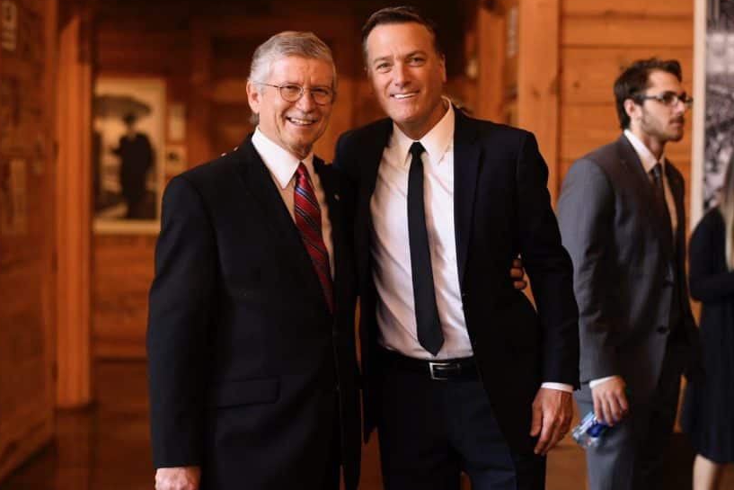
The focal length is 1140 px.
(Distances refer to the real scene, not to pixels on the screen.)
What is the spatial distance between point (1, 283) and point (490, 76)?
2912mm

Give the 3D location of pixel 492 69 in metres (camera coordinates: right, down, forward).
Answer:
(0.70, -0.98, 6.36)

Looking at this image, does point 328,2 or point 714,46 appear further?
point 328,2

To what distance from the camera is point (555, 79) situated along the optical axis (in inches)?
188

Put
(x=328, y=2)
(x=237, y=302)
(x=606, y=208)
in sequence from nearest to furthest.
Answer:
1. (x=237, y=302)
2. (x=606, y=208)
3. (x=328, y=2)

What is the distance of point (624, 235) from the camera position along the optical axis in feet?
10.5

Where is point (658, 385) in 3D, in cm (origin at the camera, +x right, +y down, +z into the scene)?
(82, 40, 323)

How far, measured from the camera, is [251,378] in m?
2.35

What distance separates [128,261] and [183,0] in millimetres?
2111

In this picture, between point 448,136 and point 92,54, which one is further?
point 92,54

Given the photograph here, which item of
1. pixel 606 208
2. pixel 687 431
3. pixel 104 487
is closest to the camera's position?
pixel 606 208

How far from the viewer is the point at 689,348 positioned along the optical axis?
334cm

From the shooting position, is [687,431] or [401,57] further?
[687,431]

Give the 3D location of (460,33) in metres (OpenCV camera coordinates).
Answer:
(0.71, -1.61, 8.69)

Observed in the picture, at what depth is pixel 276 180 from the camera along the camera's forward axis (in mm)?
2448

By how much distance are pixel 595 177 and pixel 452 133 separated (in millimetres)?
724

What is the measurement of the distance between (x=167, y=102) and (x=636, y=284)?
6420 mm

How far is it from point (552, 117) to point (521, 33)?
0.37 m

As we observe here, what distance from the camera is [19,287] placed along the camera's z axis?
17.9ft

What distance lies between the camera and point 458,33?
8.73 m

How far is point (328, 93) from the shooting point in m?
2.45

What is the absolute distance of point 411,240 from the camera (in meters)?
2.54

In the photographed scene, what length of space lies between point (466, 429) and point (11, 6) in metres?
3.64
